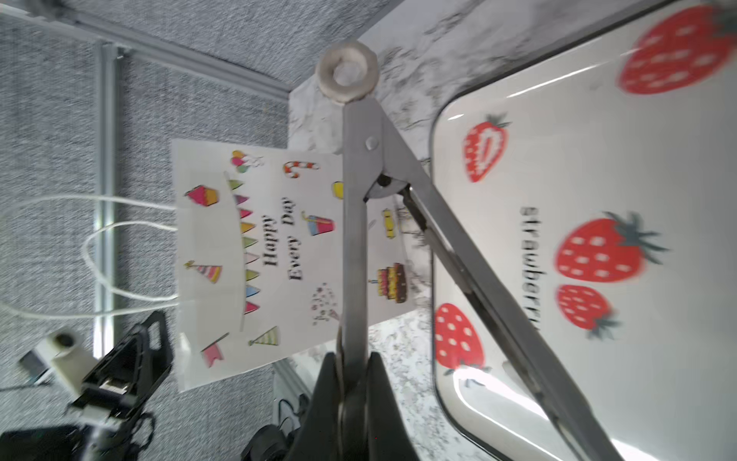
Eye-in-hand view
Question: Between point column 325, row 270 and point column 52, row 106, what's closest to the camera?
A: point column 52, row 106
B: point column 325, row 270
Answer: B

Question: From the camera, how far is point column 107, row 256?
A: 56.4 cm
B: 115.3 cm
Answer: A

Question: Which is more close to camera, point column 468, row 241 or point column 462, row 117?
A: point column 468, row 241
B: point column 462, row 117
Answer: A

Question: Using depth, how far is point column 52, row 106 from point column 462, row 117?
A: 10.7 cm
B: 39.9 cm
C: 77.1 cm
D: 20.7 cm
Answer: C

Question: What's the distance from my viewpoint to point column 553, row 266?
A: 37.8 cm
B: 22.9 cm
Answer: B

